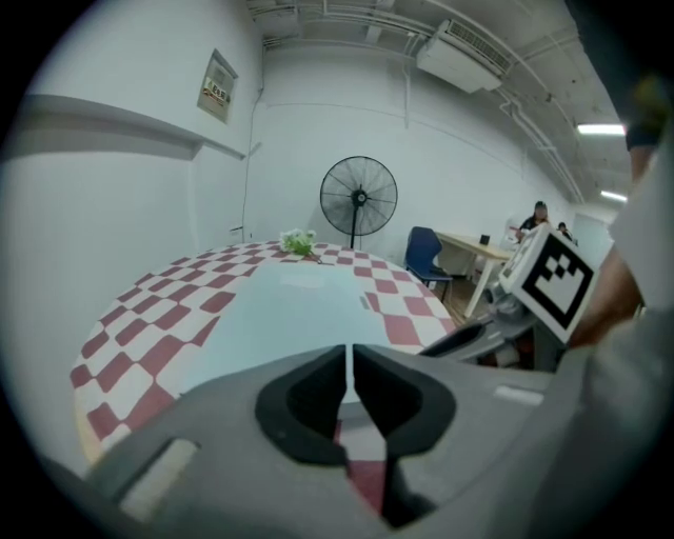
Is it the spot at (408,148) or the spot at (284,317) that's farther from the camera?
the spot at (408,148)
Give me the range from the camera to the spot at (269,160).
1.43 meters
How much distance separates the camera from the spot at (445,167)?
1.63 meters
What is the Euclidean distance between the spot at (301,276) and the spot at (269,160)?
1.76 meters
